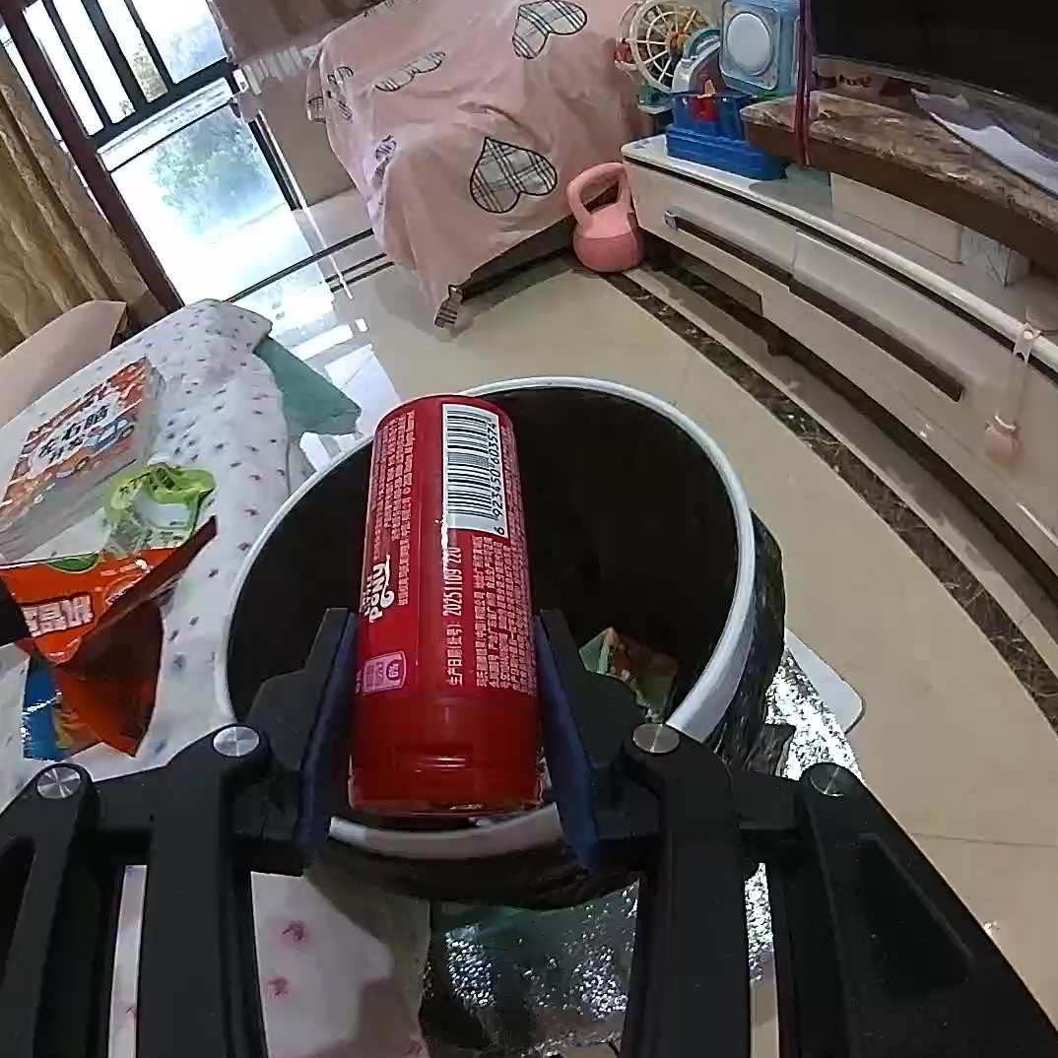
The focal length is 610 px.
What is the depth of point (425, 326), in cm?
152.9
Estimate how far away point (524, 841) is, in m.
0.129
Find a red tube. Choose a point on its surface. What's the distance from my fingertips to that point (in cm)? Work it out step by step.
Where the fingertips would meet: at (443, 636), depth ≈ 12.9 cm
Red tube: at (444, 685), depth ≈ 9.5 cm
Forward = object depth - fingertip depth = 9.5 - 12.9 = -3.4 cm
Right of the fingertips ≈ 0.0 cm
Down from the fingertips ≈ -0.1 cm
Straight-line distance = sqrt(forward^2 + right^2 + down^2) = sqrt((-3.4)^2 + 0.0^2 + (-0.1)^2) = 3.4 cm
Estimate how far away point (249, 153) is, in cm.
316.6
